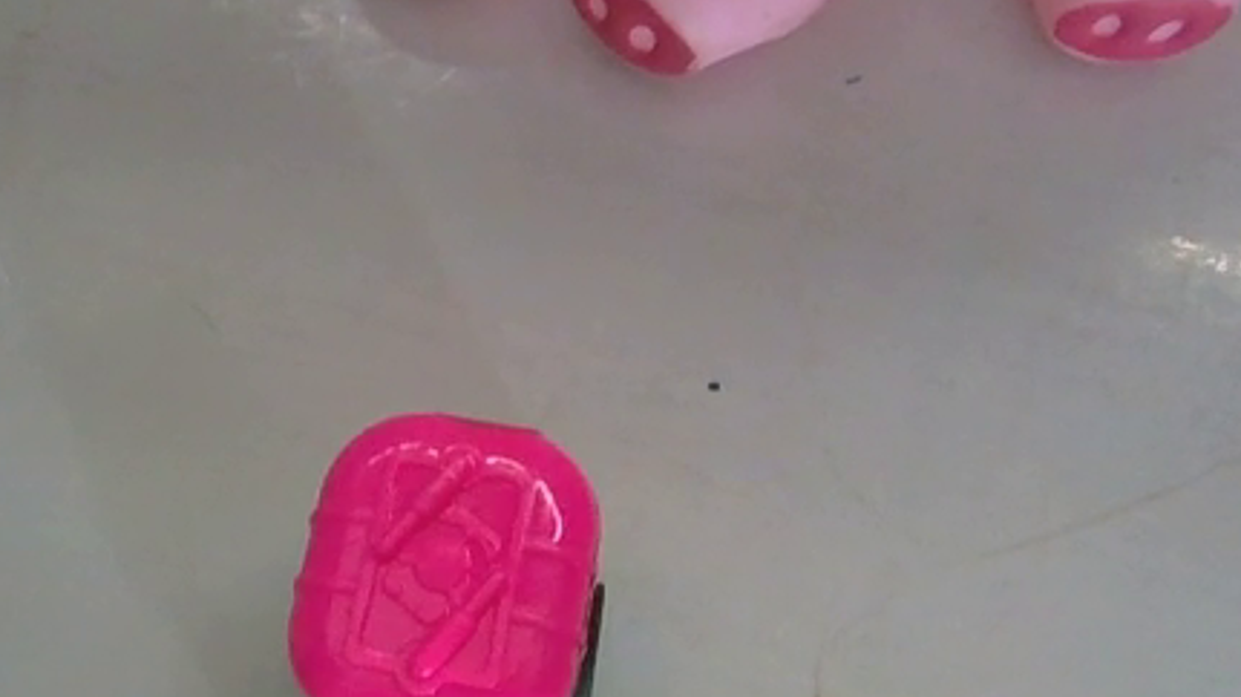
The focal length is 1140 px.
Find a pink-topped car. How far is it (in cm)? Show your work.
Position in the image: (441, 632)
Endpoints: (303, 564), (598, 613)
Span in the image = sqrt((598 - 303)^2 + (613 - 564)^2) = 299 px
True span: about 2.6 cm
Depth = focal length * true span / span in the image = 1140 * 2.6 / 299 = 9.9 cm
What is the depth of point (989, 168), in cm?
13.3
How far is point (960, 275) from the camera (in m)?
0.131
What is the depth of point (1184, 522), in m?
0.124
